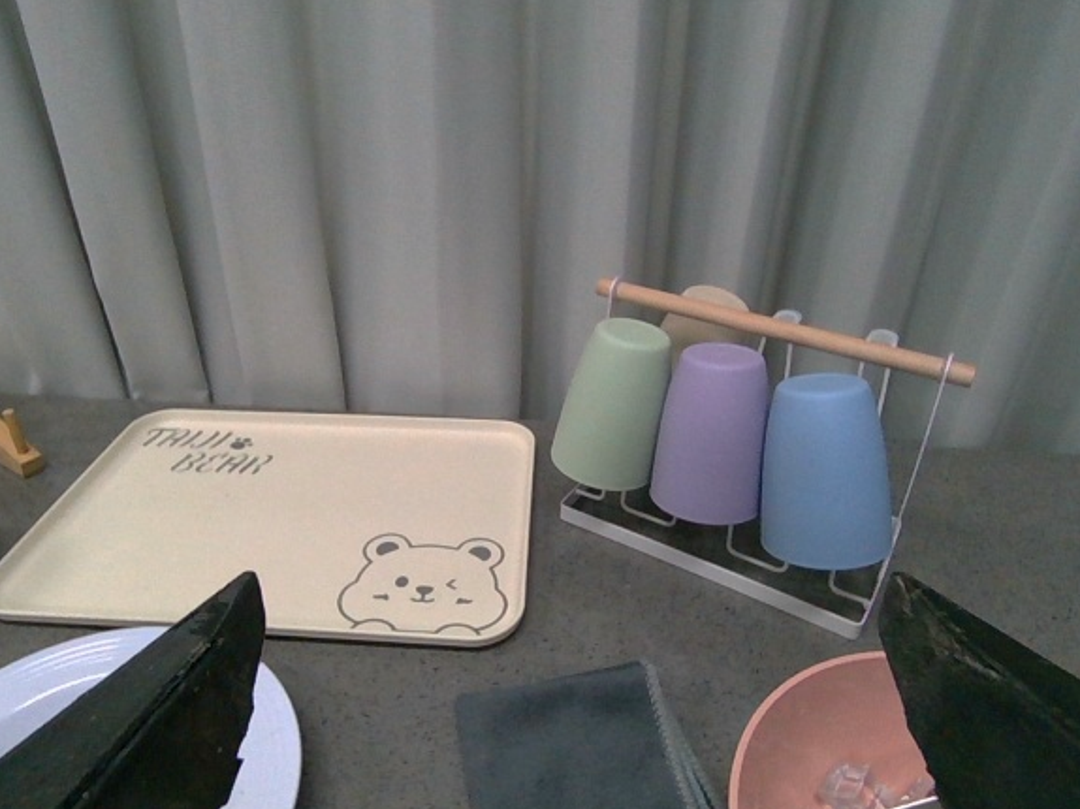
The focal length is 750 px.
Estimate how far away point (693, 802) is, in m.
0.376
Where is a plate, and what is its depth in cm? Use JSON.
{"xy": [6, 717], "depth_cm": 40.9}
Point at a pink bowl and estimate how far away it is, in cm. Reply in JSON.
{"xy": [832, 770], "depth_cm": 35.5}
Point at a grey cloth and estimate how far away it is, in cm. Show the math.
Position in the image: (582, 770)
Opposite edges: (470, 803), (697, 759)
Span in the image = √((697 - 470)² + (803 - 759)²) = 231 px
True span ≈ 12.2 cm
Depth = focal length · true span / span in the image = 750 · 12.2 / 231 = 39.6 cm
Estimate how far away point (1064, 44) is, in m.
0.559
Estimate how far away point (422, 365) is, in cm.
72.4
